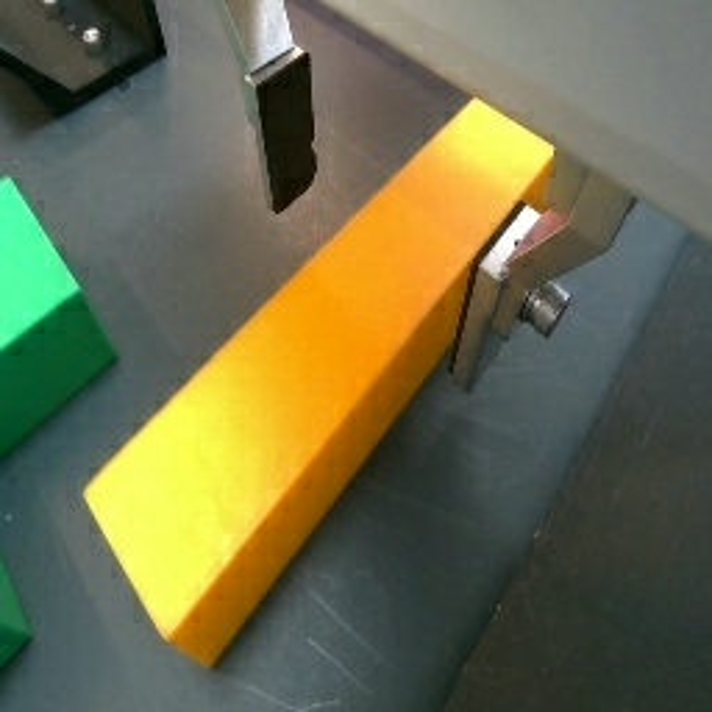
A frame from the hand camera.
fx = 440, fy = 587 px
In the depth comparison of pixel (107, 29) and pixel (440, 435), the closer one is pixel (440, 435).
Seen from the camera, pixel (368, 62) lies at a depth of 0.255 metres.
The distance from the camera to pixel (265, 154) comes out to 0.146 metres.
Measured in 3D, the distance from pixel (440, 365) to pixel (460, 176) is 0.052 metres.
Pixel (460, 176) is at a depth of 0.154 metres.
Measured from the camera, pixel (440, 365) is 0.164 metres away.
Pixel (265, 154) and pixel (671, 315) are 0.150 metres apart.
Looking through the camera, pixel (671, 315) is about 0.155 metres away.
